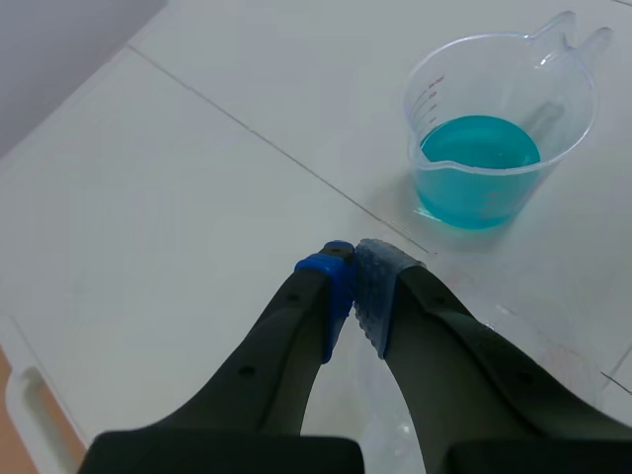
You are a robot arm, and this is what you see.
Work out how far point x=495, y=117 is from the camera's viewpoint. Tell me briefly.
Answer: I'd say 26.0 cm.
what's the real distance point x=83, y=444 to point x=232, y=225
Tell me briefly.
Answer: Best guess: 19.3 cm.
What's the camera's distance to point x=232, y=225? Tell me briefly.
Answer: That's 31.4 cm.
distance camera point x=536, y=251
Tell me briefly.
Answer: Looks like 25.2 cm.
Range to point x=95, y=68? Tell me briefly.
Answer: Point x=95, y=68 sits about 54.5 cm away.
